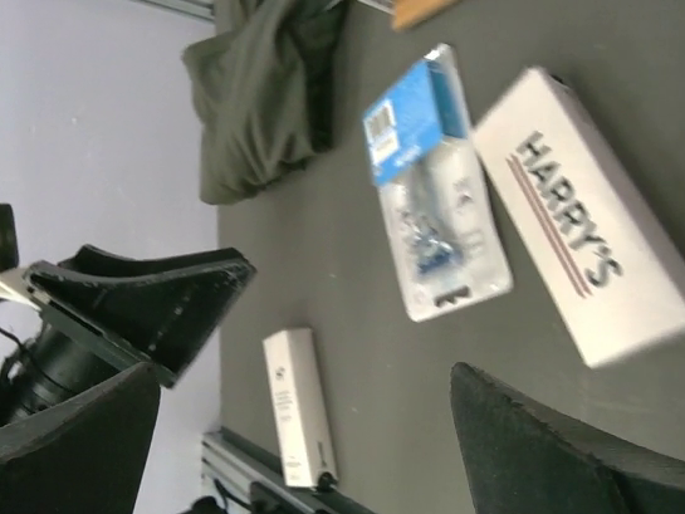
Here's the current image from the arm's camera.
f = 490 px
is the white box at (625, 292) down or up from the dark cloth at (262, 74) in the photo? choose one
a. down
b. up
a
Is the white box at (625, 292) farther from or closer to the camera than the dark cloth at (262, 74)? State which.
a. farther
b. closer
b
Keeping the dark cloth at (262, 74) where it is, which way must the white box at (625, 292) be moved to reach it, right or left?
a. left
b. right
a
